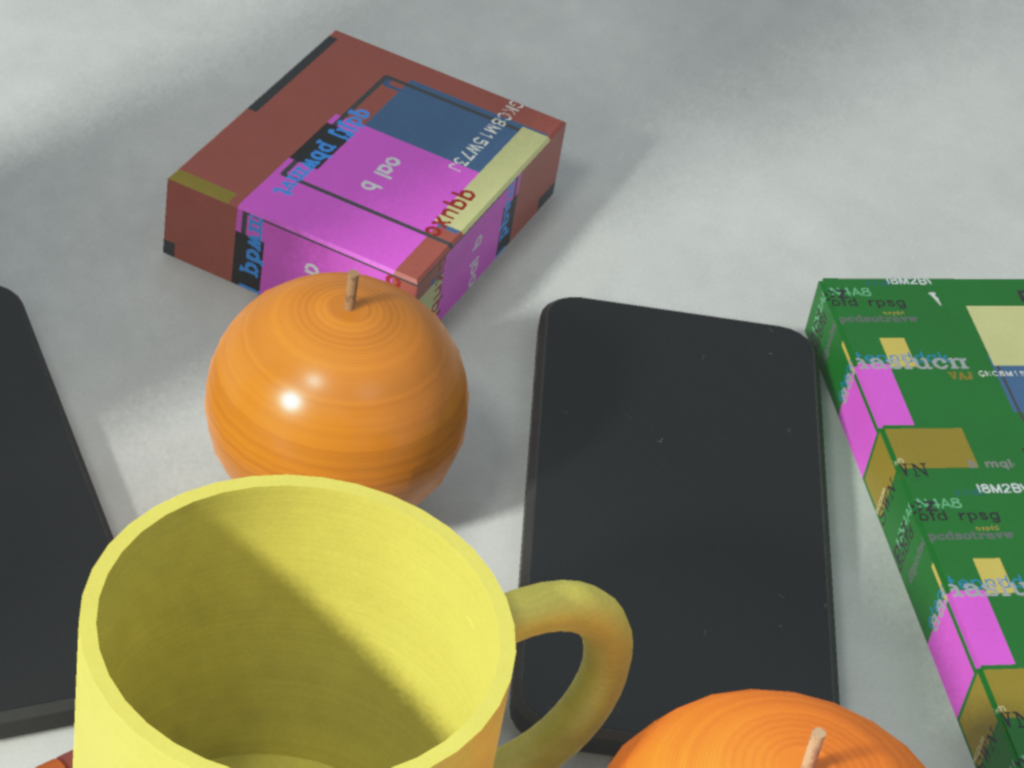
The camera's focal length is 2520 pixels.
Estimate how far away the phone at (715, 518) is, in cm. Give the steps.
Real size: about 7.6 cm
Opposite edges: (522, 530), (827, 512)
Size in the image = sqrt((827 - 522)^2 + (530 - 512)^2) = 306 px
Distance from the camera = focal length * real size / size in the image = 2520 * 7.6 / 306 = 62.6 cm
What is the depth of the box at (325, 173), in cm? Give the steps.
Real size: about 8.2 cm
Opposite edges: (220, 131), (505, 245)
Size in the image = sqrt((505 - 220)^2 + (245 - 131)^2) = 307 px
Distance from the camera = focal length * real size / size in the image = 2520 * 8.2 / 307 = 67.3 cm
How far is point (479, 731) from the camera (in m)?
0.444
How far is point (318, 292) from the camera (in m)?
0.573
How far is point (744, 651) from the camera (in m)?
0.572
